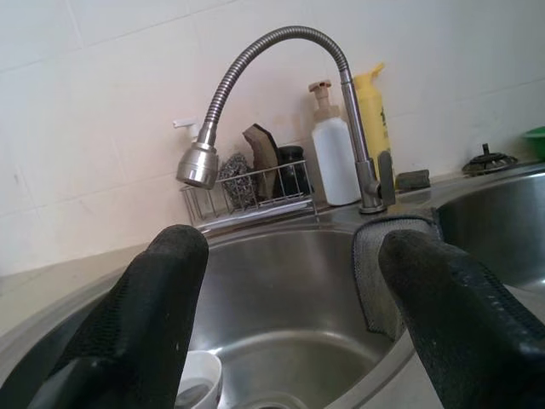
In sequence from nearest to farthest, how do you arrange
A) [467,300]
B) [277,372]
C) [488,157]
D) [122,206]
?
[467,300], [277,372], [488,157], [122,206]

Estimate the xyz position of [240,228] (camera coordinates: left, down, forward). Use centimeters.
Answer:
(5.3, 3.9, 53.6)

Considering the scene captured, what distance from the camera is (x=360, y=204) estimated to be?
496 millimetres

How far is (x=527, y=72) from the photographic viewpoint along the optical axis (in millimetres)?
536

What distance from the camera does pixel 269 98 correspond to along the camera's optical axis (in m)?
0.563

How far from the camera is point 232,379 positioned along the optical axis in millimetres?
450

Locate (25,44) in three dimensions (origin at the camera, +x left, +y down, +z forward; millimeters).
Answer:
(407, -258, 564)

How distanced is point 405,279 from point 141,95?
582 mm

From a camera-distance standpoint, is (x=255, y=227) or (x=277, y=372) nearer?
(x=277, y=372)

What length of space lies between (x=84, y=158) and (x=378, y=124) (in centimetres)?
49.2

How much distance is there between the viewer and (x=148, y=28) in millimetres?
555

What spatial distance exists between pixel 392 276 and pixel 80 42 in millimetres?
646

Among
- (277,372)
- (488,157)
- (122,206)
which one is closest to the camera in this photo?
(277,372)

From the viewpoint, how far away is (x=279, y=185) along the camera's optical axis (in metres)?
0.531

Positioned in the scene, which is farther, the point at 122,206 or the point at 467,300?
the point at 122,206

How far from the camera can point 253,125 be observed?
1.740 feet

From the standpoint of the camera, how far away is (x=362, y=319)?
43.2cm

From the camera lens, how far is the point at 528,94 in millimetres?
543

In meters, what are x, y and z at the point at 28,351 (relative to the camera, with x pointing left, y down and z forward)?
(0.227, 0.136, 0.319)

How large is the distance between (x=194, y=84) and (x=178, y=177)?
28.0cm

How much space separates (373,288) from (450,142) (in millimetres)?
312

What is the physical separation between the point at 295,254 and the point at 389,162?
17.7 centimetres
